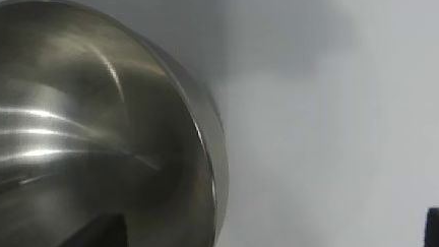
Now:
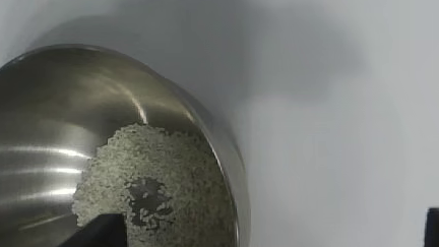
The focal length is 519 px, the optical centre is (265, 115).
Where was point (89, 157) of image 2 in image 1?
[63, 117]
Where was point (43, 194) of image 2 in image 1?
[16, 156]
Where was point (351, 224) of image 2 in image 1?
[330, 180]
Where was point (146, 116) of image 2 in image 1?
[119, 75]
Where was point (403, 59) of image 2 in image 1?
[384, 12]
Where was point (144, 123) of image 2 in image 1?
[117, 82]
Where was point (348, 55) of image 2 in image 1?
[326, 9]
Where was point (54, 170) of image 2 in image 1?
[26, 131]
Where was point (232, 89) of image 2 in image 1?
[208, 46]
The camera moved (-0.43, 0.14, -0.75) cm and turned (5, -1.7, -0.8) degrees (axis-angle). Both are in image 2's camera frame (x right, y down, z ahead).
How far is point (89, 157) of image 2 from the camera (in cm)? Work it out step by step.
Match in image 1: (63, 117)
Lens distortion: small
Without the rotation = (63, 117) rotated by (-5, 1.7, 0.8) degrees = (79, 159)
Disparity in x = 79 − 89 = -10 px
Pixels from centre = 79 − 265 = -186 px
Depth = (focal length × move right − pixels from centre × move ahead) / disparity = (519 × (-0.43) − (-186) × (-0.75)) / (-10) = (-223.17 − 139.5) / (-10) = -362.67 / (-10) = 36.3 cm
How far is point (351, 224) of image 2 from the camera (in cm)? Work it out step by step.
Match in image 1: (330, 180)
Lens distortion: small
Without the rotation = (330, 180) rotated by (-5, 1.7, 0.8) degrees = (346, 228)
Disparity in x = 346 − 351 = -5 px, too small to triangulate
Depth by eye ≈ 32.6 cm
